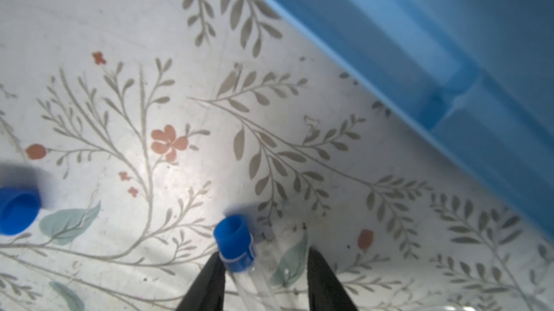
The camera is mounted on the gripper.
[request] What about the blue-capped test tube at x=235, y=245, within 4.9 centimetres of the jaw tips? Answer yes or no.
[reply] Yes
